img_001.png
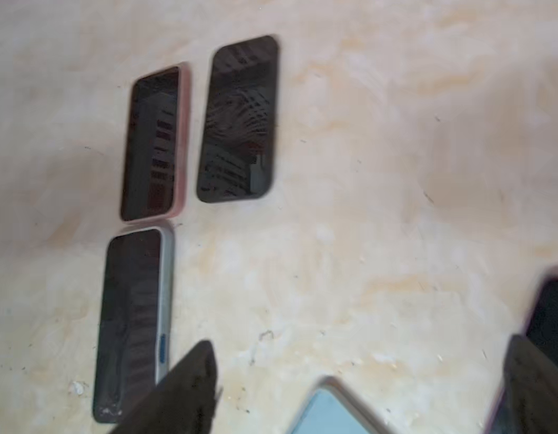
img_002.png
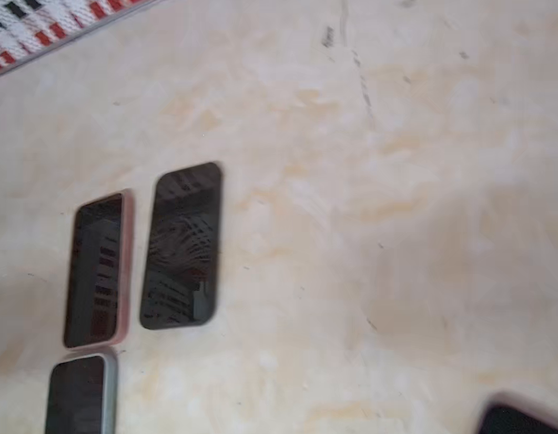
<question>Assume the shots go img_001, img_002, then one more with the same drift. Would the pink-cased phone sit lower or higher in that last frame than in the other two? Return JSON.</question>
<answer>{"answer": "lower"}</answer>
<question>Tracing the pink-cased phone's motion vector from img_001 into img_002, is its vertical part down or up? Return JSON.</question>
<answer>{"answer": "down"}</answer>
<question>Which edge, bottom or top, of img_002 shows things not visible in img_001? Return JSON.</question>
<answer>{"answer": "top"}</answer>
